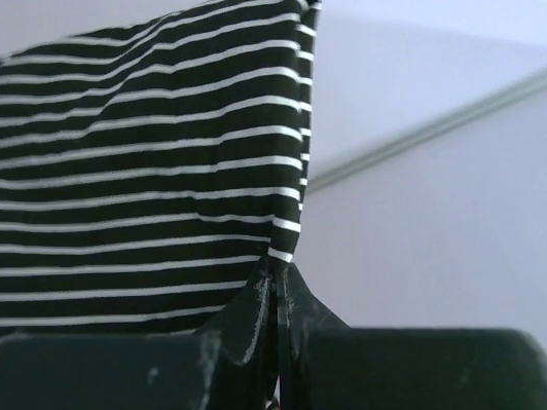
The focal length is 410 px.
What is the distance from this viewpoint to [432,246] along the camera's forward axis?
0.886 m

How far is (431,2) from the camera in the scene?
0.652 meters

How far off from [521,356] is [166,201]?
6.48 inches

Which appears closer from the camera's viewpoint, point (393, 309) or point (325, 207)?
point (393, 309)

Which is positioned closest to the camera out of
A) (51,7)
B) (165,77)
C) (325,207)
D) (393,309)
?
(165,77)

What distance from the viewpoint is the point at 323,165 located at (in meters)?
1.034

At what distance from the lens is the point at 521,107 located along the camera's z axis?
877mm

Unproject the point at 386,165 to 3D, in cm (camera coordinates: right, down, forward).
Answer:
(28.2, -9.8, 100.6)

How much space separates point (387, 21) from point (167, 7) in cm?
35.2

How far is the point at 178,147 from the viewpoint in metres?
0.183

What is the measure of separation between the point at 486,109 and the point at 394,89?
0.852 feet

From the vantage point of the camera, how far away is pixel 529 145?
0.845 metres

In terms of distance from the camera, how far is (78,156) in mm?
197

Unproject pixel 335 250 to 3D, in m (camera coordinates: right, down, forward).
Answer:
(0.157, 0.114, 1.010)

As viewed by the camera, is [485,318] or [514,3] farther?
[485,318]

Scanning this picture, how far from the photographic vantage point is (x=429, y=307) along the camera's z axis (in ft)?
2.791

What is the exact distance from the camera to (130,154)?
0.189m

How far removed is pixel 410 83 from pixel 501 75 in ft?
0.695

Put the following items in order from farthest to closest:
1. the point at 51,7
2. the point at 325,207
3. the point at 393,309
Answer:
1. the point at 325,207
2. the point at 393,309
3. the point at 51,7

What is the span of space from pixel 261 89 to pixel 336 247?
0.871 metres

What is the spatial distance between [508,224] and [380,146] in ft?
1.119

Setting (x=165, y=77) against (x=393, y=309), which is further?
(x=393, y=309)

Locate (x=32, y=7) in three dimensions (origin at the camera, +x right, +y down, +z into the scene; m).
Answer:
(-0.313, -0.257, 0.536)
